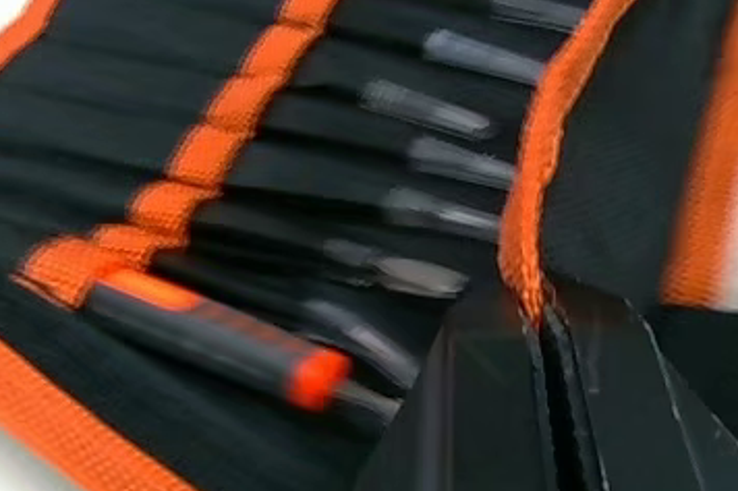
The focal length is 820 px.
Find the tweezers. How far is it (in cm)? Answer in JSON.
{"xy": [455, 59], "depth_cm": 16.7}
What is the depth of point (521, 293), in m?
0.089
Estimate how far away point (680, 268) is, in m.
0.132
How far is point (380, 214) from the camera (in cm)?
14.7
